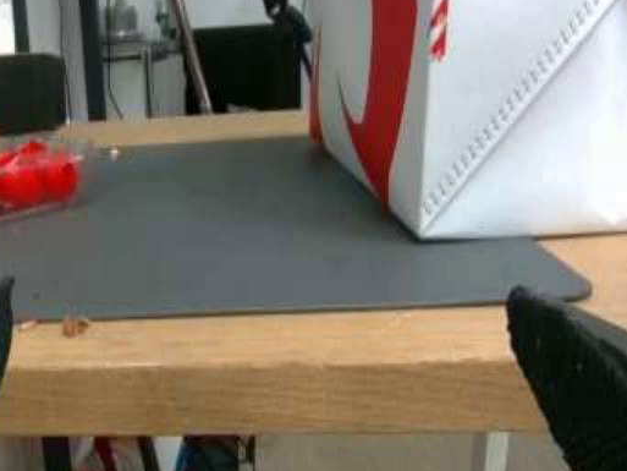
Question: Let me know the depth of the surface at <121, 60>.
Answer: 1810 mm

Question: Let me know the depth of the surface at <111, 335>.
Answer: 227 mm

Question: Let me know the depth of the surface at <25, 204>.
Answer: 376 mm

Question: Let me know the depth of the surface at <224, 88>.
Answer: 2799 mm

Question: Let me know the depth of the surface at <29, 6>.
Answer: 1015 mm

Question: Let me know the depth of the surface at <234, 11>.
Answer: 2852 mm

